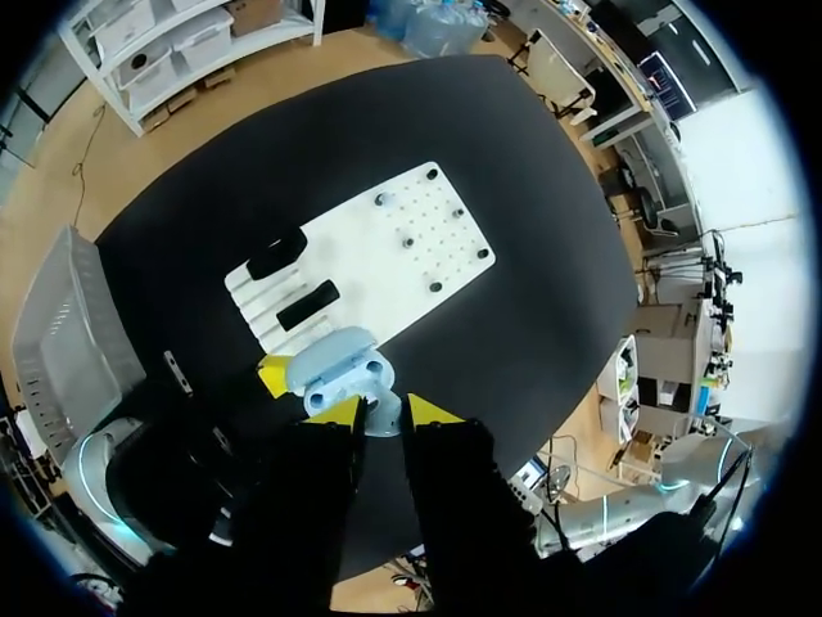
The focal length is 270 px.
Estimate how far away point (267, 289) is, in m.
0.267
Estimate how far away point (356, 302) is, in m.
0.291
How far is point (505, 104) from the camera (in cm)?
37.6
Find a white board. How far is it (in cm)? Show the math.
Position in the image: (357, 250)
Edges: (326, 213), (397, 332)
Span in the image = √((397 − 326)² + (332 − 213)²) = 139 px
Real span ≈ 15.6 cm
Distance from the camera = focal length × real span ÷ span in the image = 270 × 15.6 ÷ 139 = 30.3 cm
